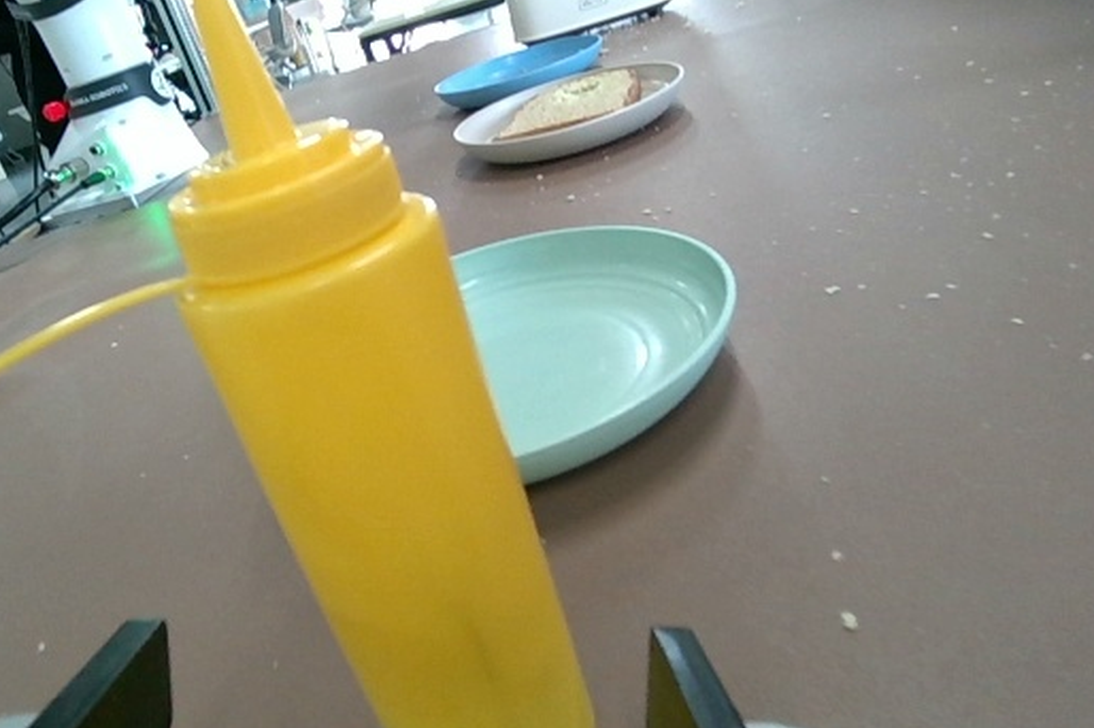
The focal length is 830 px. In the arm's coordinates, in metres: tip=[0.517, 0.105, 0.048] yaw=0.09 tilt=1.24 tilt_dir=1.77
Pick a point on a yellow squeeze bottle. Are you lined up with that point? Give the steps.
Yellow squeeze bottle: pixel (322, 299)
Going straight down, the gripper lands at: (417, 644)
Error right in the picture ≈ 0.013 m (as if seen from straight overhead; perspective puts the point's pixel left of the landing spot)
Error up in the picture ≈ -0.005 m (as if seen from straight overhead; perspective puts the point's pixel above the landing spot)
Picture right, in the arm's axes = (cos(yaw), sin(yaw)) = (cos(0.09), sin(0.09)) = (0.996, 0.090)
Picture up, in the arm's axes = (-sin(yaw), cos(yaw)) = (-0.090, 0.996)
Move = error right × picture right + error up × picture up = 0.013 × (0.996, 0.090) + (-0.005) × (-0.090, 0.996) = (0.013, -0.004) m
Goal = tip + move = (0.517, 0.105) + (0.013, -0.004) = (0.530, 0.101) m
Length of the move = √(0.013² + (-0.004)²) = 0.014 m
Lined up (within 0.02 m)? 0.014 < 0.02, so yes
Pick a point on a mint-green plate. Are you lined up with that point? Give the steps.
Mint-green plate: pixel (601, 324)
Going straight down, the gripper lands at: (417, 644)
Error right in the picture ≈ 0.058 m
Error up in the picture ≈ 0.214 m
Picture right, in the arm's axes = (cos(yaw), sin(yaw)) = (cos(0.09), sin(0.09)) = (0.996, 0.090)
Picture up, in the arm's axes = (-sin(yaw), cos(yaw)) = (-0.090, 0.996)
Move = error right × picture right + error up × picture up = 0.058 × (0.996, 0.090) + 0.214 × (-0.090, 0.996) = (0.039, 0.218) m
Goal = tip + move = (0.517, 0.105) + (0.039, 0.218) = (0.556, 0.323) m
Length of the move = √(0.039² + 0.218²) = 0.221 m
Lined up (within 0.02 m)? 0.221 ≥ 0.02, so no
